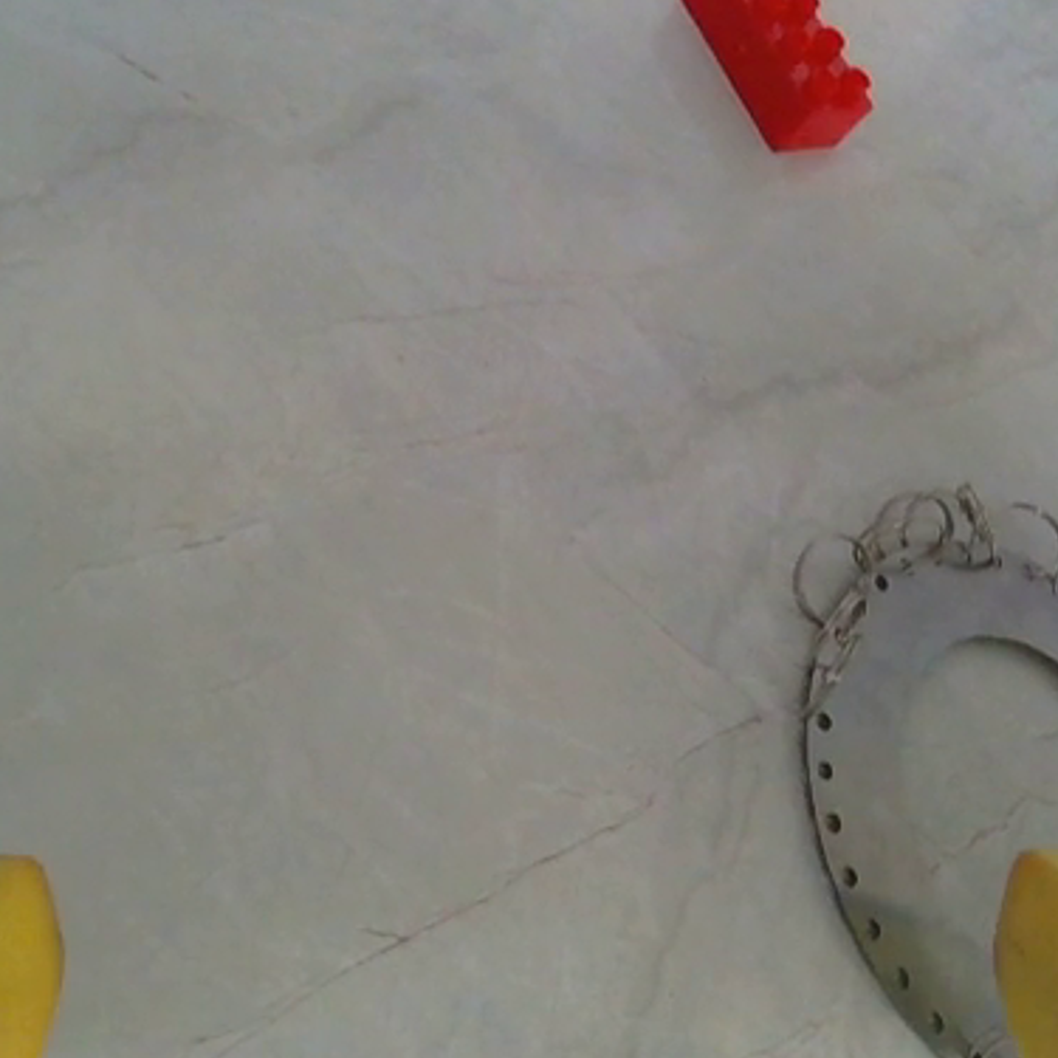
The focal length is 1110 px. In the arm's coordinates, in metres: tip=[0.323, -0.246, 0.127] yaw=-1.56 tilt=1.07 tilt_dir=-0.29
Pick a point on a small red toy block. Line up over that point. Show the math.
Small red toy block: pixel (763, 26)
Spot straight below the gripper: (211, 1029)
Error right in the picture ≈ 0.125 m
Error up in the picture ≈ 0.282 m
Picture right, in the arm's axes = (cos(yaw), sin(yaw)) = (cos(-1.56), sin(-1.56)) = (0.011, -1.000)
Picture up, in the arm's axes = (-sin(yaw), cos(yaw)) = (1.000, 0.011)
Move = error right × picture right + error up × picture up = 0.125 × (0.011, -1.000) + 0.282 × (1.000, 0.011) = (0.283, -0.122) m
New position = tip + move = (0.323, -0.246) + (0.283, -0.122) = (0.606, -0.368) m
Distance to move = √(0.283² + (-0.122)²) = 0.308 m
Already lined up (within 0.02 m)? 0.308 ≥ 0.02, so no
